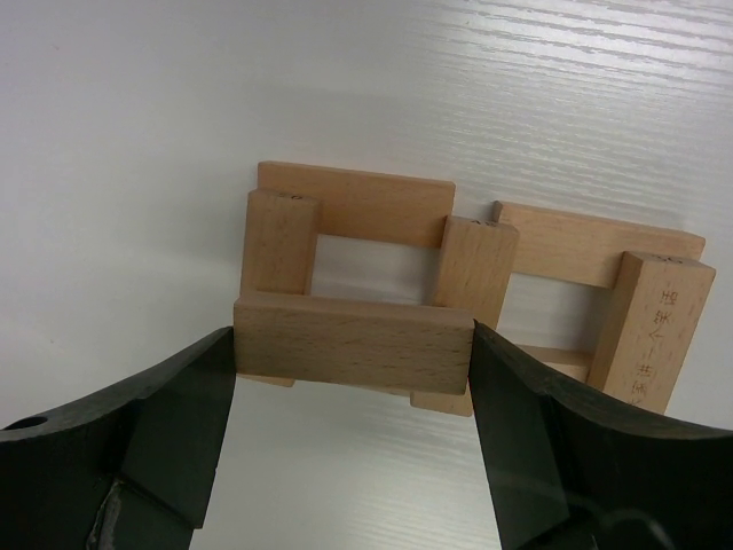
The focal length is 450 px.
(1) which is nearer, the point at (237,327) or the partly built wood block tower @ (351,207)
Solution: point at (237,327)
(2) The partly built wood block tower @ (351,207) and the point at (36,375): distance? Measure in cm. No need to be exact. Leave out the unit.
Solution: 19
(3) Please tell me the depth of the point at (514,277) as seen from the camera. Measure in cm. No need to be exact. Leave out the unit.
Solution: 19
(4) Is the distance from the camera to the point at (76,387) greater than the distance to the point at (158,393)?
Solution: Yes.
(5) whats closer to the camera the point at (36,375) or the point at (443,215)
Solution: point at (443,215)
